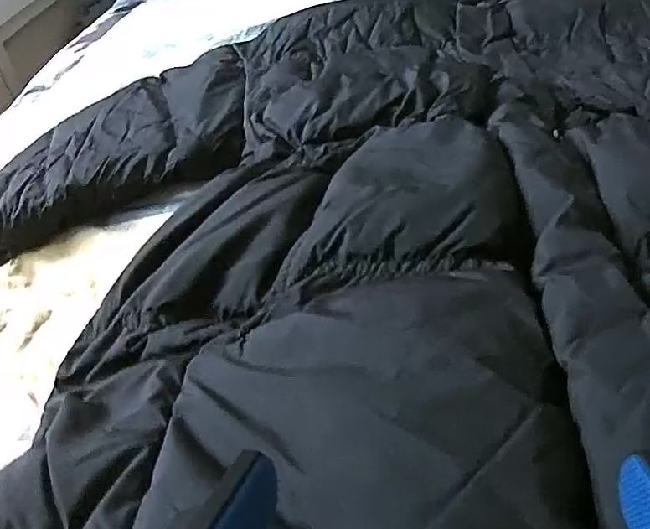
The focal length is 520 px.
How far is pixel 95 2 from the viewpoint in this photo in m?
1.62

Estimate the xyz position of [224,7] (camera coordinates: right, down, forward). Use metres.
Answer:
(-0.195, -0.443, 0.810)

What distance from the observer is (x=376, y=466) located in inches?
6.09

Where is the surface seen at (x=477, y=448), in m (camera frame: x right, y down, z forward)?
(0.047, 0.059, 0.152)

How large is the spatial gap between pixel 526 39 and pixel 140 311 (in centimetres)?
42.5

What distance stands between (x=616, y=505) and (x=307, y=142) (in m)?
0.29

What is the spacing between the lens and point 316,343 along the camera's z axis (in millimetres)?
206

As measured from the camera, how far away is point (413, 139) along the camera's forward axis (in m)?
0.30

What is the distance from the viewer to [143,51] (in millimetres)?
740

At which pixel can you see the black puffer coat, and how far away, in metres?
[456,287], 0.215 metres

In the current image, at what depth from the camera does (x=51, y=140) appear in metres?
0.48

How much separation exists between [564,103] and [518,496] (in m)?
0.31

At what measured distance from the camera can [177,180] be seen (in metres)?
0.41

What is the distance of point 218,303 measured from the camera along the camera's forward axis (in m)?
0.27

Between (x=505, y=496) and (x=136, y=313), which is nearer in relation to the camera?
(x=505, y=496)

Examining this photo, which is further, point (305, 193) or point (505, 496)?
point (305, 193)

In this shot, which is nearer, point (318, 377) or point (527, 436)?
point (527, 436)

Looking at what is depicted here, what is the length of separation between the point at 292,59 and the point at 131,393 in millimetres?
352
